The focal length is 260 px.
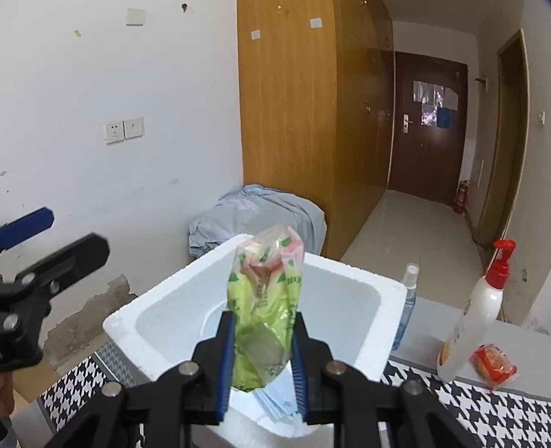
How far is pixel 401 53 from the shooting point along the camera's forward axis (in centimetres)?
267.6

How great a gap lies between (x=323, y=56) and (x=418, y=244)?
1786 mm

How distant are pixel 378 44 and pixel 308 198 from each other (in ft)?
5.913

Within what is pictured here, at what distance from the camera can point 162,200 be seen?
3.708 feet

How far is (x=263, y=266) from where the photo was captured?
5.06 inches

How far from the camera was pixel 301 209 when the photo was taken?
134.7 centimetres

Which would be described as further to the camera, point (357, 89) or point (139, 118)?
point (357, 89)

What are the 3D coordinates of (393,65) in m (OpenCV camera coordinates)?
(1.598, -2.177, 2.763)

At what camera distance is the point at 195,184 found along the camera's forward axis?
1.290 metres

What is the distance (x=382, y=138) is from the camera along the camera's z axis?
2569 millimetres

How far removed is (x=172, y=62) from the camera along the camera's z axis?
0.963 metres

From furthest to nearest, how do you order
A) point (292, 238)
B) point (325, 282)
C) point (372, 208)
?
point (372, 208)
point (325, 282)
point (292, 238)

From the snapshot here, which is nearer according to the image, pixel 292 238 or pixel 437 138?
pixel 292 238

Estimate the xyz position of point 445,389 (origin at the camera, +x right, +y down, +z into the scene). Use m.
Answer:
(0.231, 0.207, 0.234)

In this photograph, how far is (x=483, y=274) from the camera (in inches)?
65.15

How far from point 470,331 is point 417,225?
8.549 feet

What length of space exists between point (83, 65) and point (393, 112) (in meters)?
3.523

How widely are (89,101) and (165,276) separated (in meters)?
0.922

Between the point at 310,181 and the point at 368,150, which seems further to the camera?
the point at 368,150

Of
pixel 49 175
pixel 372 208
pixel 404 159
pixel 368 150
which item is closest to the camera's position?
pixel 49 175

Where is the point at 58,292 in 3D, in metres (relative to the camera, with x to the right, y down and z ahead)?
(-0.094, 0.027, 0.080)

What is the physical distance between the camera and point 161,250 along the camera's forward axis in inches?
46.39

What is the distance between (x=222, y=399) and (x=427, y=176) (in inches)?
151.32
